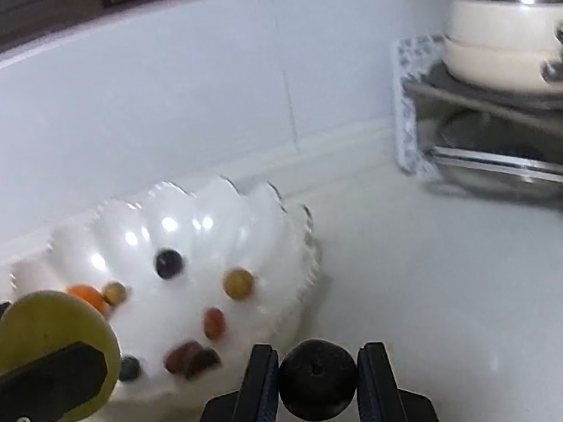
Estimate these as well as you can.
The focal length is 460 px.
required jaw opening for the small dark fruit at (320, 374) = 2 centimetres
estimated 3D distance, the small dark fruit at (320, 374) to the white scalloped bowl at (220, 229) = 35 centimetres
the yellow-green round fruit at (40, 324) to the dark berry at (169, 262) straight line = 31 centimetres
